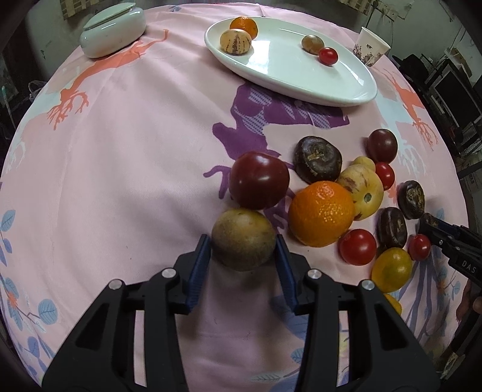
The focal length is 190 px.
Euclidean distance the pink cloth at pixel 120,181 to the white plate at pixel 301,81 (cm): 23
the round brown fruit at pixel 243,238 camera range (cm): 10
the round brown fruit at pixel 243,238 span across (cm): 4
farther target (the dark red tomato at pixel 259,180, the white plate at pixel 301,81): white plate
